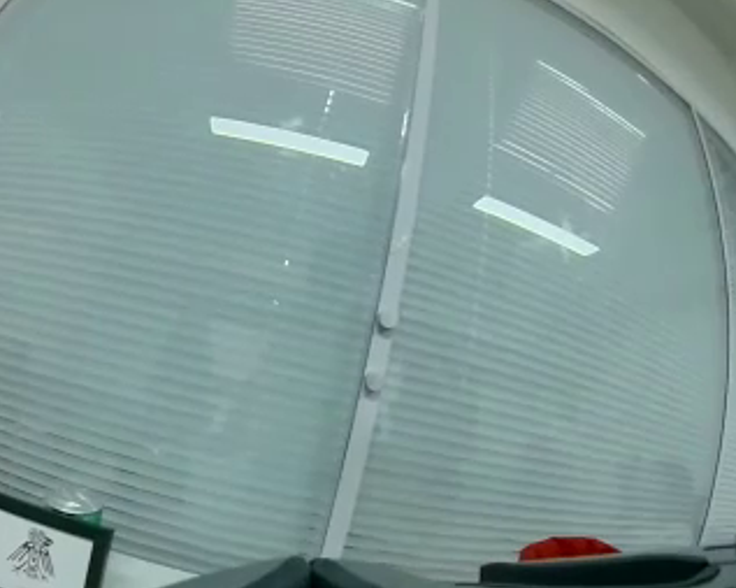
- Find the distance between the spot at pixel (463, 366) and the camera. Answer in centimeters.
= 55.0
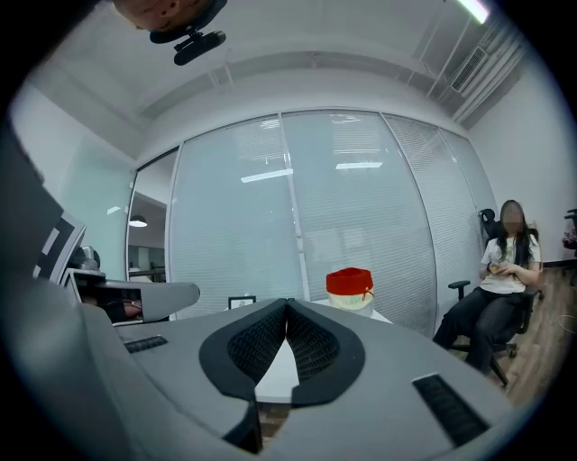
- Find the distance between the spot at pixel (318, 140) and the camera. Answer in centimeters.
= 96.9
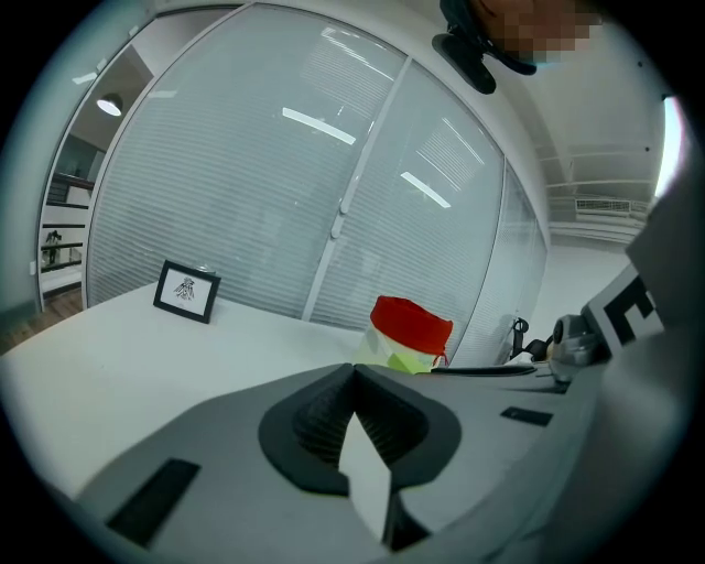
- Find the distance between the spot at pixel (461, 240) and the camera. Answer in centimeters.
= 81.4
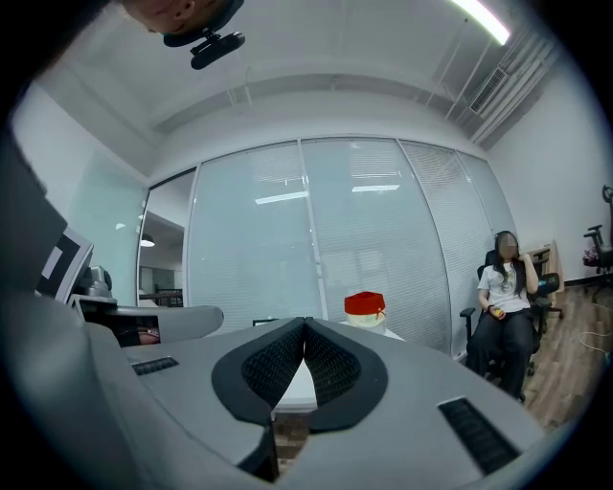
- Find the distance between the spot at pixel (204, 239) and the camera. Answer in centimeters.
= 101.7
